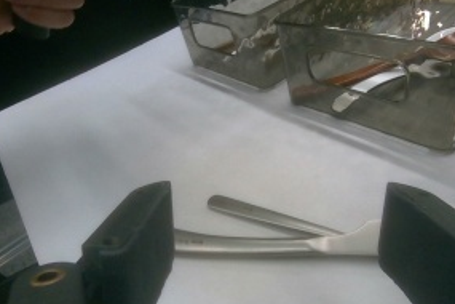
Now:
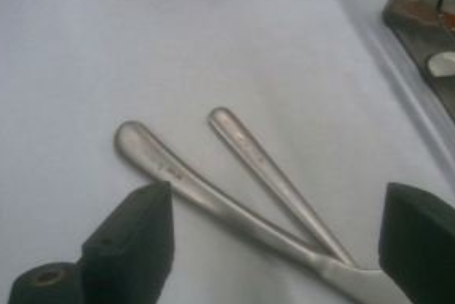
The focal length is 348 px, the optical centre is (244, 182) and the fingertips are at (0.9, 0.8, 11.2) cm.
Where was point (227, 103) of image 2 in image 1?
[216, 192]
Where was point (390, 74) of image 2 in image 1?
[314, 126]
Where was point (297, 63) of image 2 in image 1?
[252, 150]
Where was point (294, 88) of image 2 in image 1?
[256, 164]
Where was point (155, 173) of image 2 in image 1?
[185, 248]
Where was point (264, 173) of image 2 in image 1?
[255, 215]
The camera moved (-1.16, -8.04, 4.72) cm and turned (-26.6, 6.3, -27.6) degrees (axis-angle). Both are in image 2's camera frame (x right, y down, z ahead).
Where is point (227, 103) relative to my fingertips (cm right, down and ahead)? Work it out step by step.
In image 1: (216, 192)
Lens distortion: small
Corrected for the turn = (216, 192) rotated by (26.6, -6.3, 27.6) degrees = (213, -1)
Parallax in y = -1 - 103 = -104 px
Pixels from centre = -1 - 182 = -183 px
Depth = (focal length * move down - pixels from centre * move ahead) / parallax = (348 * (-8.04) - (-183) * 4.72) / (-104) = (-2797.92 - (-863.76)) / (-104) = -1934.16 / (-104) = 18.6 cm
Right of the camera = (x - centre x) * depth / focal length = (227 - 244) * 18.6 / 348 = -0.9 cm
Down from the camera = (y - centre y) * depth / focal length = (103 - 182) * 18.6 / 348 = -4.2 cm
From the fingertips = (right, down, depth) - fingertips = (-0.9, -4.2, 18.6) - (0.9, 0.8, 11.2) = (-1.8, -5.0, 7.4) cm
Between the fingers? no
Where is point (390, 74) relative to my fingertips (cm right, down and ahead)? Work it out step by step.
In image 1: (314, 126)
Lens distortion: small
Corrected for the turn = (314, 126) rotated by (26.6, -6.3, 27.6) degrees = (348, -17)
Parallax in y = -17 - 74 = -91 px
Pixels from centre = -17 - 182 = -199 px
Depth = (focal length * move down - pixels from centre * move ahead) / parallax = (348 * (-8.04) - (-199) * 4.72) / (-91) = (-2797.92 - (-939.28)) / (-91) = -1858.64 / (-91) = 20.4 cm
Right of the camera = (x - centre x) * depth / focal length = (390 - 244) * 20.4 / 348 = 8.6 cm
Down from the camera = (y - centre y) * depth / focal length = (74 - 182) * 20.4 / 348 = -6.3 cm
From the fingertips = (right, down, depth) - fingertips = (8.6, -6.3, 20.4) - (0.9, 0.8, 11.2) = (7.7, -7.1, 9.2) cm
Between the fingers? no
